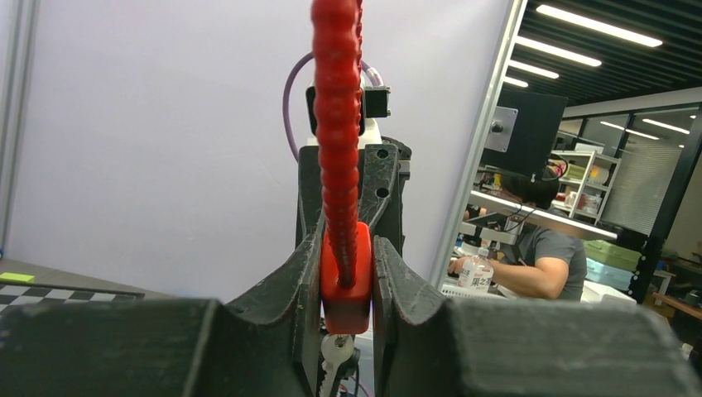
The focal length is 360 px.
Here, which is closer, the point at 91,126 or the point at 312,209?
the point at 312,209

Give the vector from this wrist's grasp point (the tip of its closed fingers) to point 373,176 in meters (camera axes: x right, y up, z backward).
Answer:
(0.018, 0.033, -0.079)

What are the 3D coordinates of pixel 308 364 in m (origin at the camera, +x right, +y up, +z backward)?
(-0.012, -0.047, -0.102)

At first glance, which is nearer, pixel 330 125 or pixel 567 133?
pixel 330 125

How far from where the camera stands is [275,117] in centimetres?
81.8

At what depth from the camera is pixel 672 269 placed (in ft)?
13.084

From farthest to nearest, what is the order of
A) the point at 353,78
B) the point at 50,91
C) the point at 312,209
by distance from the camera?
the point at 50,91, the point at 312,209, the point at 353,78

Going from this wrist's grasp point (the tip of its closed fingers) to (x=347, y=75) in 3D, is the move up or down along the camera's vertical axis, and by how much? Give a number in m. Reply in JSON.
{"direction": "up", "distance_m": 0.039}

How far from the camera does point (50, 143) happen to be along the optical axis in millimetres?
804

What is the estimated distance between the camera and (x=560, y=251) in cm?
125.3

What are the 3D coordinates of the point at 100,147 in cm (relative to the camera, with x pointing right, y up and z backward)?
(-57.2, 11.9, -81.0)

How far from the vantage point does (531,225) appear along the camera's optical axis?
4.209 feet

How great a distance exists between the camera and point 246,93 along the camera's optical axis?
0.808m

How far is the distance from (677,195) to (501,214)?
4193 mm

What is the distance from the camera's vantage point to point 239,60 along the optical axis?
2.620 feet

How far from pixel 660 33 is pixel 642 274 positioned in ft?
8.089

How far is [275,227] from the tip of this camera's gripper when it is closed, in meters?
0.725

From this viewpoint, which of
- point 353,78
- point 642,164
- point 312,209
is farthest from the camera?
point 642,164

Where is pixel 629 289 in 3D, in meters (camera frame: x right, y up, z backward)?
(3.118, -1.003, -3.961)

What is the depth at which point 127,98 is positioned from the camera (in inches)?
31.44

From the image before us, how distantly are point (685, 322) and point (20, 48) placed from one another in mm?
5288

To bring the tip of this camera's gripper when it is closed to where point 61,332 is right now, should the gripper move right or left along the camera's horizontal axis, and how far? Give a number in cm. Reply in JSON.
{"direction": "left", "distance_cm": 2.4}

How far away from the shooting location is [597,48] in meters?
3.664

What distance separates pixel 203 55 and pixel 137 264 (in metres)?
0.511

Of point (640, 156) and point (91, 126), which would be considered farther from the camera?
point (640, 156)

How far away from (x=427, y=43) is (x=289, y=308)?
84.5 cm

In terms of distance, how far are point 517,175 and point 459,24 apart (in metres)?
0.411
